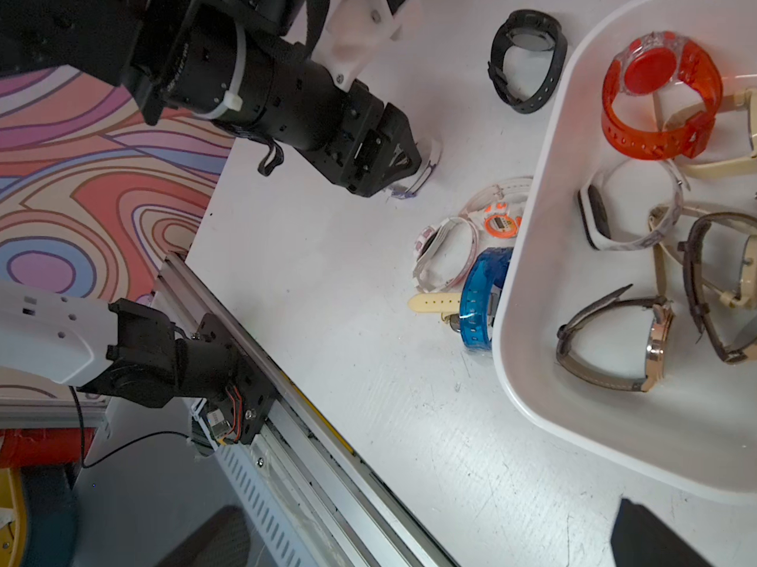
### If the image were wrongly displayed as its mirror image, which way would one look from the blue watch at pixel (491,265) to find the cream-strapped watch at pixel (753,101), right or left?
left

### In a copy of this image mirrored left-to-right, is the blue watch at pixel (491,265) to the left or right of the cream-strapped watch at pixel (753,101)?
right

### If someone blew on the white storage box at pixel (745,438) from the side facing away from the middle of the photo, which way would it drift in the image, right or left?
left

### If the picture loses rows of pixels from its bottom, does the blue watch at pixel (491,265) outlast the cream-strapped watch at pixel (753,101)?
no

